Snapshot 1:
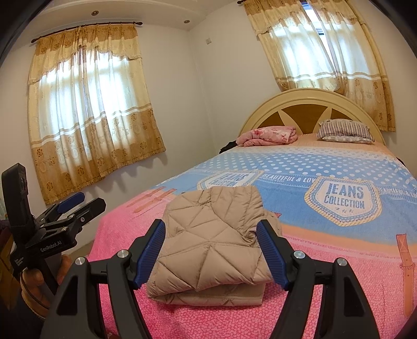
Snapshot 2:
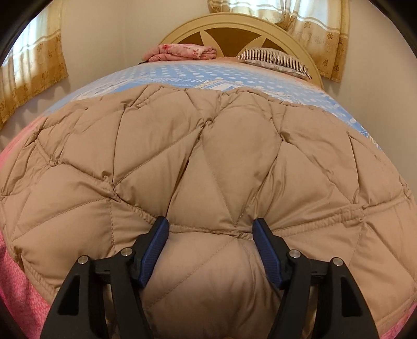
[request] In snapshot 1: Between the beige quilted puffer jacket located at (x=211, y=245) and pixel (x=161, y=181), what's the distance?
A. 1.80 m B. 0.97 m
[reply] A
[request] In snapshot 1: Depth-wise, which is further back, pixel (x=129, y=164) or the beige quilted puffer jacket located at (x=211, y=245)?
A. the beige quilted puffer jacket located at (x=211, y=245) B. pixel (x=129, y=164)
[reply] B
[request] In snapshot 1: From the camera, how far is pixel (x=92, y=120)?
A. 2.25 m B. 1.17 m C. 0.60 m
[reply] B
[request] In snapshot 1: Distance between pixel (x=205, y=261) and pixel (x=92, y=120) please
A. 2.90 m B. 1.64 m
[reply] B
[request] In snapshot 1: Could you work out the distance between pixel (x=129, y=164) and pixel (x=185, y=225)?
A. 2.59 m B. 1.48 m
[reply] B
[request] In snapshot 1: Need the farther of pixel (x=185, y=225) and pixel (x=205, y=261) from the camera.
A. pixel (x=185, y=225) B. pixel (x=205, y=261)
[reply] A
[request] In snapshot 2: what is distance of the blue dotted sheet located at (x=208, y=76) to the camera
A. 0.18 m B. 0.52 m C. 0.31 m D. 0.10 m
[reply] B
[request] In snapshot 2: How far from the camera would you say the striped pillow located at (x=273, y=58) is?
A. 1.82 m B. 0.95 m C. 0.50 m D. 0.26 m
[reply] B
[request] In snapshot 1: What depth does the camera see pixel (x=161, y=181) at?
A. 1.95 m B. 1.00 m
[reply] A
